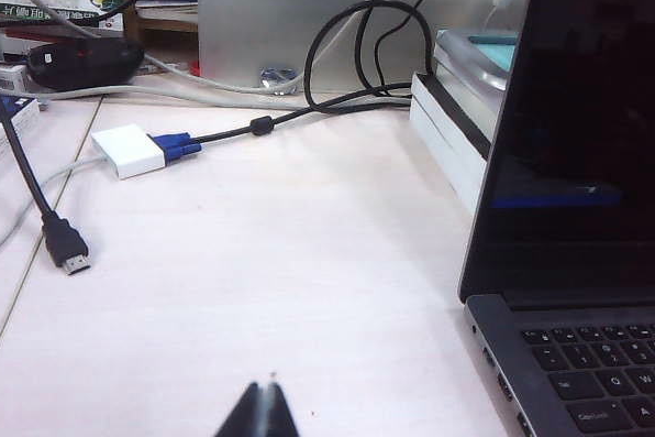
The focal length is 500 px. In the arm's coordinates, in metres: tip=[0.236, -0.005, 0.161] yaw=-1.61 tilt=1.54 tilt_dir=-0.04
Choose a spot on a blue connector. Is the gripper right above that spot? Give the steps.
Blue connector: at (176, 146)
Where the gripper would land: below the image
Gap right in the image: about -0.101 m
Gap up in the image: about 0.317 m
Image right, in the arm's axes = (cos(yaw), sin(yaw)) = (cos(-1.61), sin(-1.61)) = (-0.039, -0.999)
Image up, in the arm's axes = (-sin(yaw), cos(yaw)) = (0.999, -0.039)
Move = gap right * image right + gap up * image up = -0.101 * (-0.039, -0.999) + 0.317 * (0.999, -0.039) = (0.321, 0.089) m
New position = tip + move = (0.236, -0.005) + (0.321, 0.089) = (0.557, 0.084) m
Length of the move = sqrt(0.321^2 + 0.089^2) = 0.333 m
Lined up (within 0.02 m)? 0.333 >= 0.02, so no
